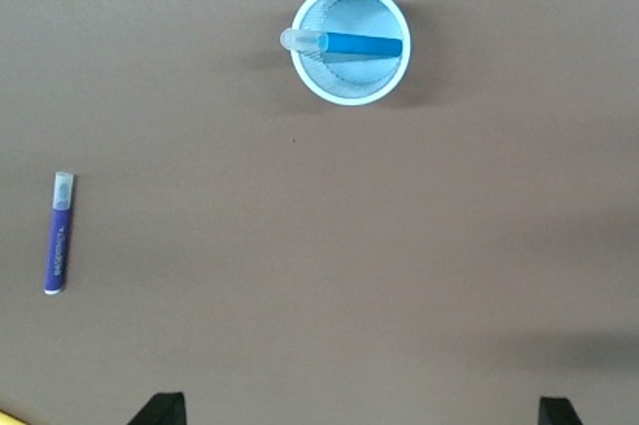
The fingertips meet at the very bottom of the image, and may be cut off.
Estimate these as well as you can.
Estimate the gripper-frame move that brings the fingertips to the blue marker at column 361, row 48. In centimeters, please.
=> 2.4 centimetres left, then 14.0 centimetres up, then 34.3 centimetres forward
